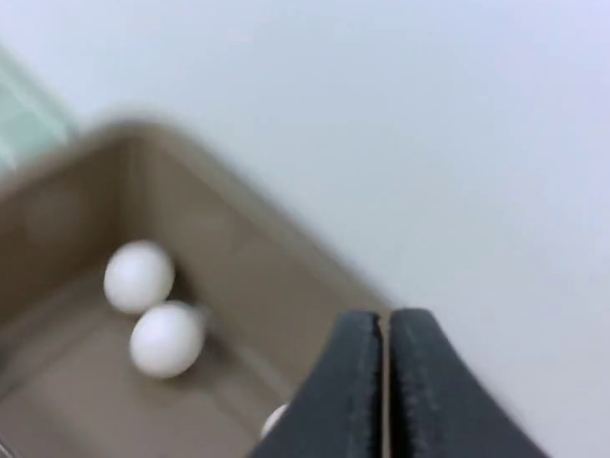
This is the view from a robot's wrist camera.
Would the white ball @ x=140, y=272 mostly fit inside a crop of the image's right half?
No.
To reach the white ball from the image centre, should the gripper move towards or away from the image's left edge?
Towards.
